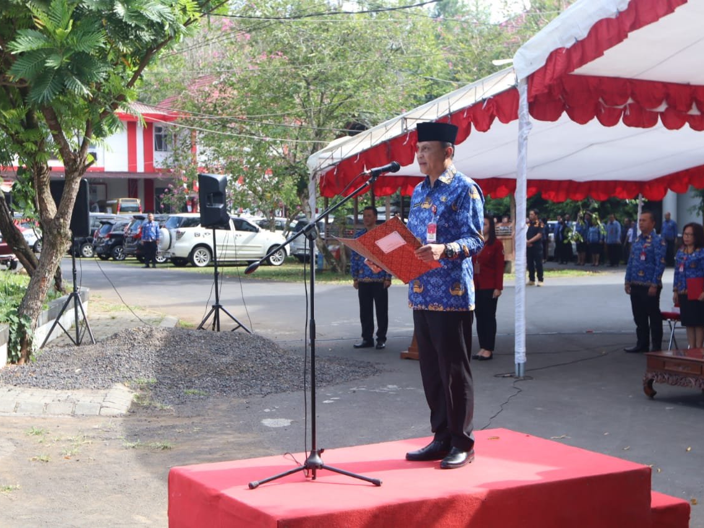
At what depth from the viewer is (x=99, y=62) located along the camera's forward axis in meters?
8.84

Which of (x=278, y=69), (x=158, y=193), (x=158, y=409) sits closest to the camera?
(x=158, y=409)

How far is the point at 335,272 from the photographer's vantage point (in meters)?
26.2

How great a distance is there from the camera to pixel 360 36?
24225 mm

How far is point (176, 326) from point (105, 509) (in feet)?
30.2

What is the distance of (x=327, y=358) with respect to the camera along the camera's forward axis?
1143cm

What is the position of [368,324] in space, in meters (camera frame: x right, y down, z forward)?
(0.23, 0.86, 12.43)

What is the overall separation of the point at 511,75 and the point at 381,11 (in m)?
15.7

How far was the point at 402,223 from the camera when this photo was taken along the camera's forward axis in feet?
14.7

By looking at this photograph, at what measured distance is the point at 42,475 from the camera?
20.4ft

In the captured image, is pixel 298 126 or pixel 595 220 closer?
pixel 298 126

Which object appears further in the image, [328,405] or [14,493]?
[328,405]

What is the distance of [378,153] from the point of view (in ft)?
38.2

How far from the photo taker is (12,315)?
10162 mm

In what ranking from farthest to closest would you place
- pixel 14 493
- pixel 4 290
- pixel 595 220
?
pixel 595 220
pixel 4 290
pixel 14 493

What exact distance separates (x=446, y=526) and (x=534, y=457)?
1026mm

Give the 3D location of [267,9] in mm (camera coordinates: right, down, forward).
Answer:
(-2319, -7006, 24047)

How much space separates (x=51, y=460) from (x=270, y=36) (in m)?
18.9

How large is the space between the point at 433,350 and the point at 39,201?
769 centimetres

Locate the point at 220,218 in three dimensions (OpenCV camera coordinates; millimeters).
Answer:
(-1992, -695, 13246)

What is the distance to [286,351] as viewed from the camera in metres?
11.4

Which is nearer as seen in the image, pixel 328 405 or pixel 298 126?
pixel 328 405

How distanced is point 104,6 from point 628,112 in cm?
559
